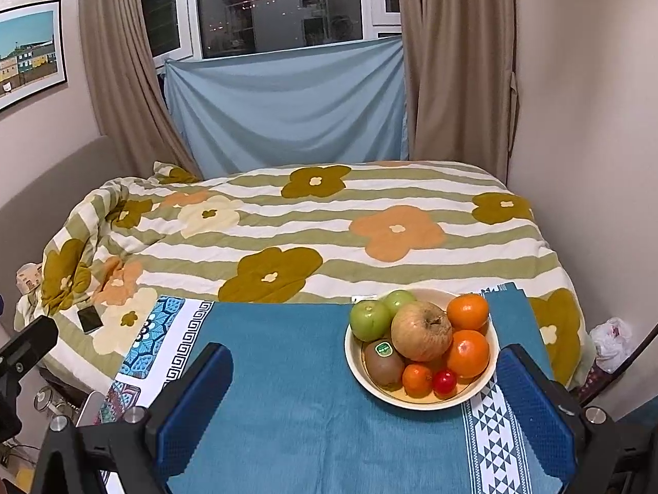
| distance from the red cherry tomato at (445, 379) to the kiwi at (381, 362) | 7.9 centimeters. |
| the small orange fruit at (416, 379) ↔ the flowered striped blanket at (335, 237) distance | 65.8 centimeters. |
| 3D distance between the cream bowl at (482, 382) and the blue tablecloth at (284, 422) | 24.2 centimeters. |
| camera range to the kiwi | 36.0 centimeters. |
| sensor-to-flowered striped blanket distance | 94.9 centimeters. |
